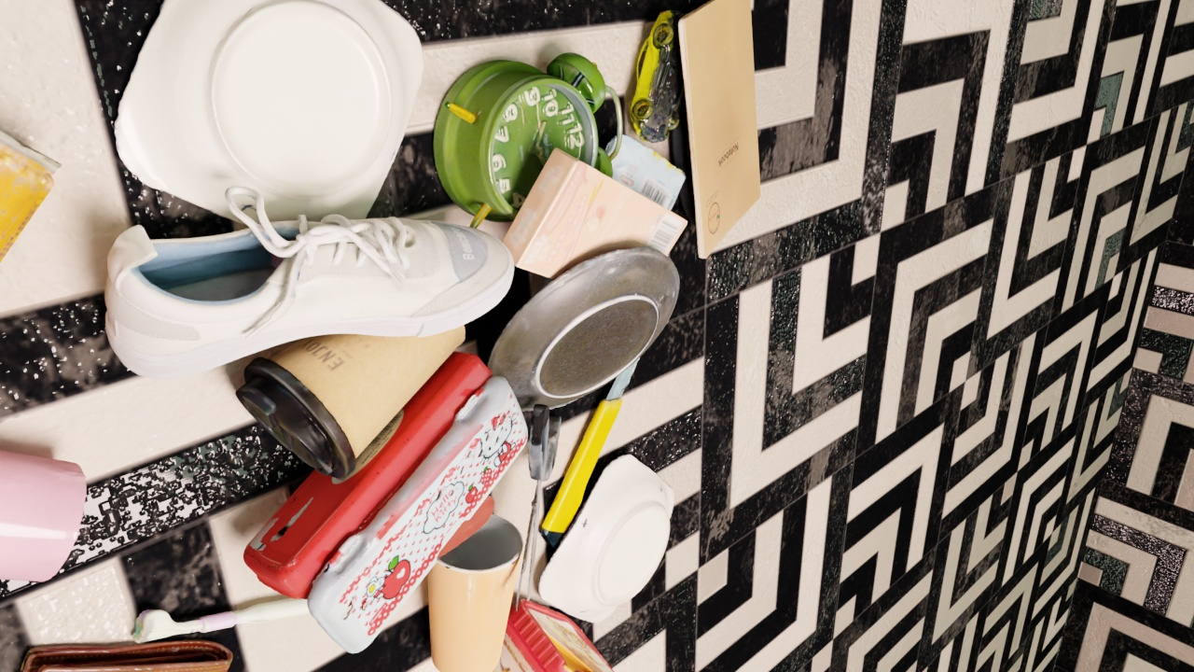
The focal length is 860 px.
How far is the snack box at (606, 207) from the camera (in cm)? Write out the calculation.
Opposite edges: (535, 182), (667, 254)
True size parallel to the image plane: about 11.3 cm
Size in the image = sqrt((667 - 535)^2 + (254 - 182)^2) = 150 px
Distance from the camera = focal length * true size / size in the image = 860 * 11.3 / 150 = 64.8 cm
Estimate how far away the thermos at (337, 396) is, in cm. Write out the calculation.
Opposite edges: (462, 328), (336, 481)
True size parallel to the image plane: about 13.0 cm
Size in the image = sqrt((462 - 336)^2 + (481 - 328)^2) = 198 px
Distance from the camera = focal length * true size / size in the image = 860 * 13.0 / 198 = 56.5 cm
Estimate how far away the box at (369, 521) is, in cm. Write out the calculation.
Opposite edges: (501, 377), (293, 599)
True size parallel to the image plane: about 21.0 cm
Size in the image = sqrt((501 - 293)^2 + (599 - 377)^2) = 304 px
Distance from the camera = focal length * true size / size in the image = 860 * 21.0 / 304 = 59.4 cm
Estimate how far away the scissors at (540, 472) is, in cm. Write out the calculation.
Opposite edges: (544, 405), (520, 604)
True size parallel to the image plane: about 16.4 cm
Size in the image = sqrt((544 - 520)^2 + (604 - 405)^2) = 200 px
Distance from the camera = focal length * true size / size in the image = 860 * 16.4 / 200 = 70.5 cm
